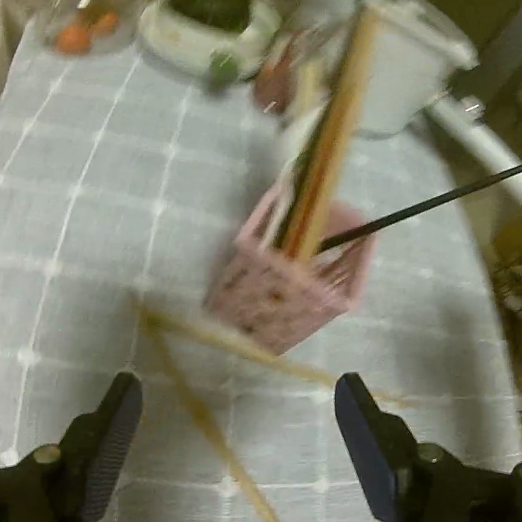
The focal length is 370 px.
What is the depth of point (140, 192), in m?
0.29
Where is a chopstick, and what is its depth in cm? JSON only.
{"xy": [465, 190], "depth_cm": 19.0}
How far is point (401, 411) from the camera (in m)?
0.28
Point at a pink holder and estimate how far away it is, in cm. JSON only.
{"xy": [274, 298], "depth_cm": 21.6}
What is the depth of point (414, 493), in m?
0.07
